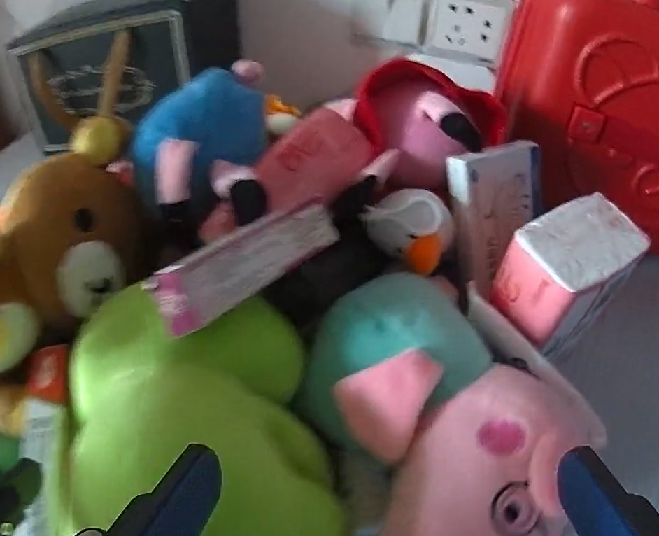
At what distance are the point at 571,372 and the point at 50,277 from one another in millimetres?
348

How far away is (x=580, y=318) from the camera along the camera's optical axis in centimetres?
21.3

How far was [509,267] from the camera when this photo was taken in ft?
0.713

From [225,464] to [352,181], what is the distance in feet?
0.578

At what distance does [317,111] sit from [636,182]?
0.848 ft

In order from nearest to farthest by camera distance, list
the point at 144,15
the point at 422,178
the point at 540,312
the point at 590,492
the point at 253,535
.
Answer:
the point at 590,492
the point at 253,535
the point at 540,312
the point at 422,178
the point at 144,15

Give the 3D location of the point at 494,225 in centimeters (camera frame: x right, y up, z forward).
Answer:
(10.9, 3.0, 27.3)

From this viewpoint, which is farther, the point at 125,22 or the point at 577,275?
the point at 125,22

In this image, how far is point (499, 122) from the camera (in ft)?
0.875

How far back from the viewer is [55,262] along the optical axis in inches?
8.26

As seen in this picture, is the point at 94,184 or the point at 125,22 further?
the point at 125,22

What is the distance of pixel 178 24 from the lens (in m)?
0.346

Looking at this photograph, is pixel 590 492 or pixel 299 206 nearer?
pixel 590 492

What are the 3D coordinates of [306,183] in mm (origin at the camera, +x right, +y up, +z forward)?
(-14, 50, 252)

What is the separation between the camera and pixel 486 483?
0.140 meters

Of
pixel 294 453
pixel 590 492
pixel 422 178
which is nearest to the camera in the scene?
pixel 590 492

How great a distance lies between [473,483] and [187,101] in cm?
25.7

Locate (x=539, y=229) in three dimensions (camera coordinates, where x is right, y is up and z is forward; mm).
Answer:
(109, 22, 207)

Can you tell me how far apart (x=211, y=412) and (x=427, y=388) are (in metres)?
0.090

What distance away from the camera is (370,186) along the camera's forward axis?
249 mm

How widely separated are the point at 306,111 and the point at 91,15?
291 millimetres

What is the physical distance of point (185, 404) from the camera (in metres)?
0.153

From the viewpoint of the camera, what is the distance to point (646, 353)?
27.5cm
